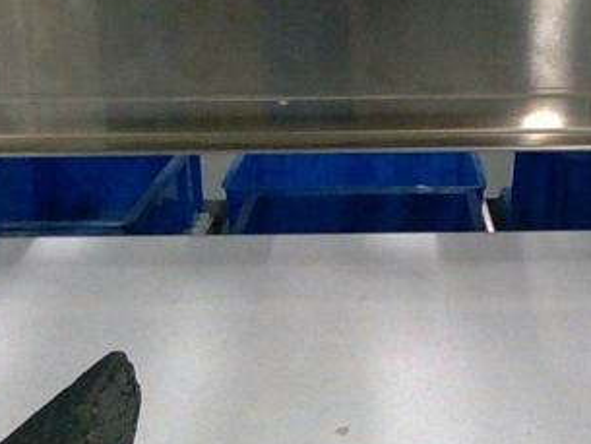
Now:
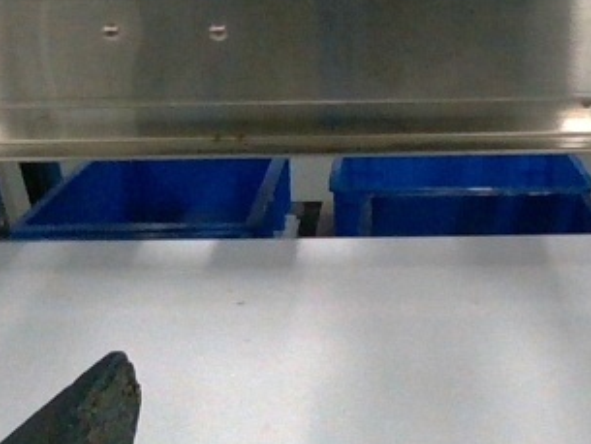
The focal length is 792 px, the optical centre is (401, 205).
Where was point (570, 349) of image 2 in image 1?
[252, 346]
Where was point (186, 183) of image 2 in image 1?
[98, 180]
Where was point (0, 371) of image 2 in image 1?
out of view
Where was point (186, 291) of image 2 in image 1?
out of view
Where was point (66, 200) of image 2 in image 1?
out of view
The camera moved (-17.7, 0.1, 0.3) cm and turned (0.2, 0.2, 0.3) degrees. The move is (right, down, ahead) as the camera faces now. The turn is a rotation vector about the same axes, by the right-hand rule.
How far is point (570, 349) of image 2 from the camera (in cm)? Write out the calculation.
Match in image 1: (252, 346)
Lens distortion: small
Corrected for the turn = (252, 346) rotated by (-0.2, -0.2, -0.3) degrees = (250, 350)
Parallax in x = 250 - 570 = -320 px
Pixels from centre = 250 - 401 = -151 px
Depth = (focal length · move right - pixels from centre · move ahead) / parallax = (792 · (-17.7) - (-151) · 0.3) / (-320) = (-14018.4 - (-45.3)) / (-320) = -13973.1 / (-320) = 43.7 cm
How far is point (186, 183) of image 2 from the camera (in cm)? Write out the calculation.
Match in image 1: (98, 180)
Lens distortion: small
Corrected for the turn = (98, 180) rotated by (-0.2, -0.2, -0.3) degrees = (95, 184)
Parallax in x = 95 - 186 = -91 px
Pixels from centre = 95 - 401 = -306 px
Depth = (focal length · move right - pixels from centre · move ahead) / parallax = (792 · (-17.7) - (-306) · 0.3) / (-91) = (-14018.4 - (-91.8)) / (-91) = -13926.6 / (-91) = 153.0 cm
